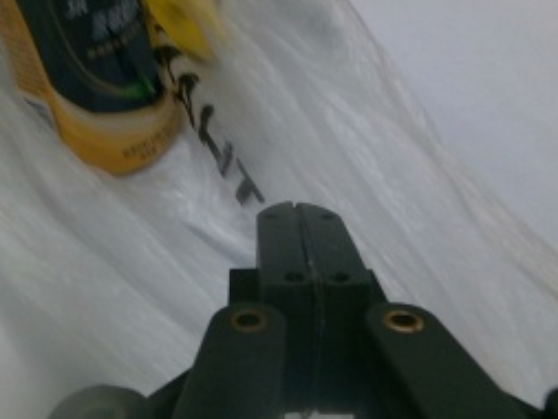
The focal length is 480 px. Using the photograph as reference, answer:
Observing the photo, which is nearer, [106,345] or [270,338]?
[270,338]

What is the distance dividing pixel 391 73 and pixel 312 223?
0.158m

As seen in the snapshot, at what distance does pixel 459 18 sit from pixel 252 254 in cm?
18.3

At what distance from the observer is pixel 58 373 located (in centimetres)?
15.6

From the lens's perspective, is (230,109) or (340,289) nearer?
(340,289)

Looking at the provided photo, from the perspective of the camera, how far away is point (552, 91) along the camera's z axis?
0.793 feet

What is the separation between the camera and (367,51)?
23.7cm

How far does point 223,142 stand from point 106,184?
51 mm

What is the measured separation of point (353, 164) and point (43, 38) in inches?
4.98

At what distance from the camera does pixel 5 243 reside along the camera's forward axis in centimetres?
17.8

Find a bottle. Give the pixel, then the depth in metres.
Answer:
[84,58], 0.148 metres

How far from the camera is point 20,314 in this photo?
6.54 inches

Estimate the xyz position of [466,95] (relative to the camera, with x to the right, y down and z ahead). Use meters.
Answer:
(0.090, -0.055, 0.237)

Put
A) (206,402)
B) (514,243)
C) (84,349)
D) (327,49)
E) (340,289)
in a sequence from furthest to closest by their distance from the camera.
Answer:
(327,49), (514,243), (84,349), (340,289), (206,402)

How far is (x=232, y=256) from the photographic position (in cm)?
18.2

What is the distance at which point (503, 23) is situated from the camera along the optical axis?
0.268 meters

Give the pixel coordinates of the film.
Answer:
[426, 237]

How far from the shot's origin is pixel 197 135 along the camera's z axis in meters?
0.205

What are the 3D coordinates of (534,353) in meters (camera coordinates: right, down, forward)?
(0.090, 0.051, 0.172)
